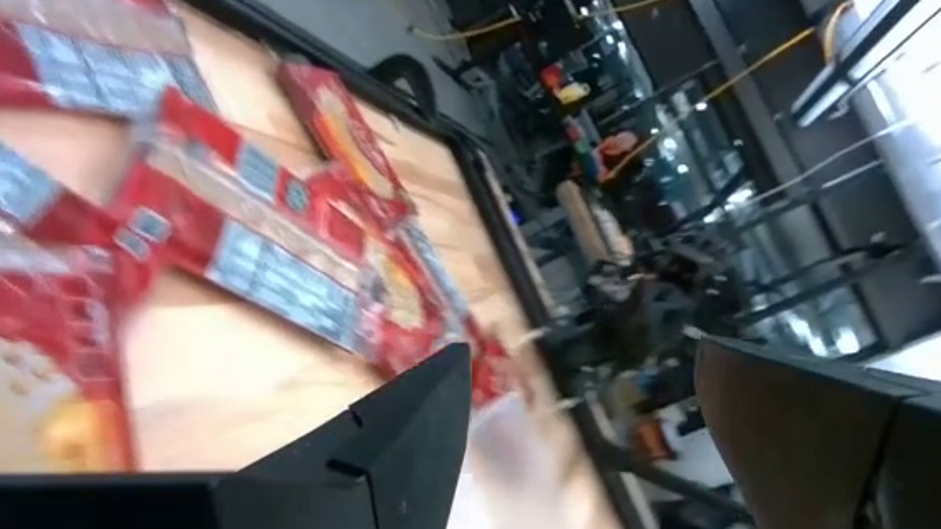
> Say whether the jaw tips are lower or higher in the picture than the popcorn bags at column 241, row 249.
Lower.
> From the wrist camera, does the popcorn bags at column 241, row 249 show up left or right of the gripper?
Left.
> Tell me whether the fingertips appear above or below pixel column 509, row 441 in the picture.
Above.
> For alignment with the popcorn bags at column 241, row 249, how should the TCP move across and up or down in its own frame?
Left 7.0 inches; down 1.6 inches.
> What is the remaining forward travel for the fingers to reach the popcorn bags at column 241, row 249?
7.9 inches.
